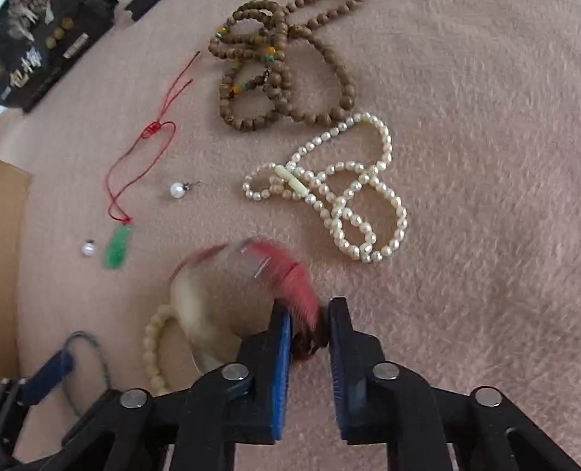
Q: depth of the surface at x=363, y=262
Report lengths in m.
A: Somewhere near 0.13 m.
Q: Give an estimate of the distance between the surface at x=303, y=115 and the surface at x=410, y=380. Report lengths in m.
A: Straight line: 0.12 m.
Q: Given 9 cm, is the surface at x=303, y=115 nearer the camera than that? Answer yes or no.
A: No
